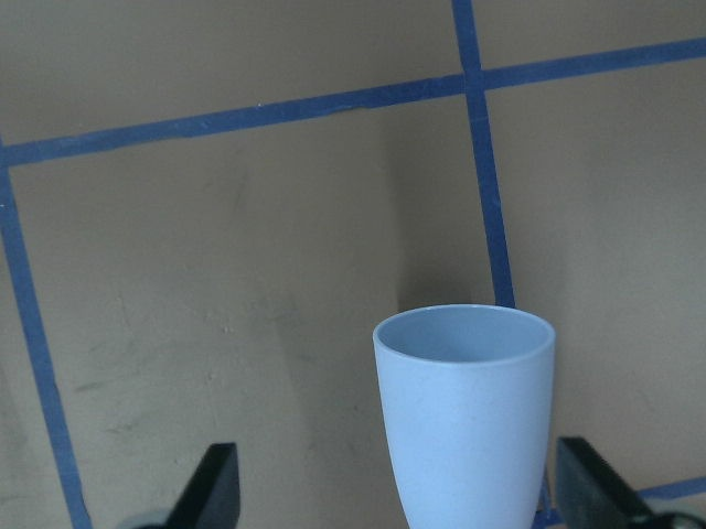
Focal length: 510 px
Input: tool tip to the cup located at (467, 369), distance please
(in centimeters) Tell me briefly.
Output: It measures 4.9 centimetres.
